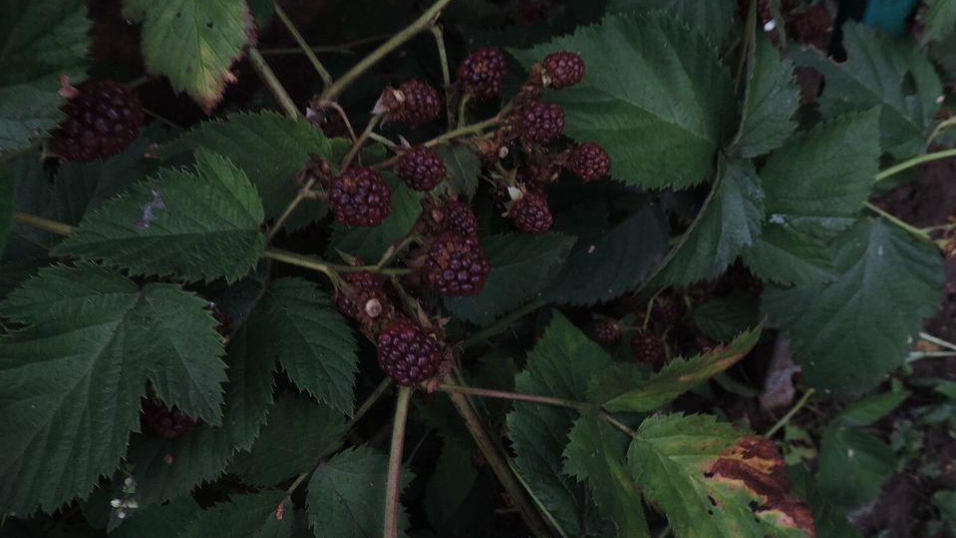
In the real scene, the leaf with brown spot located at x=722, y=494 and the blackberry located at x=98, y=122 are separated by 18.2 cm, point to point.
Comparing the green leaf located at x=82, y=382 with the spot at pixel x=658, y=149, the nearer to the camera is the green leaf located at x=82, y=382.
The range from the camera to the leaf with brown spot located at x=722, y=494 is 24.3 cm.
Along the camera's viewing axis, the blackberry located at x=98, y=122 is 20.4 cm out.
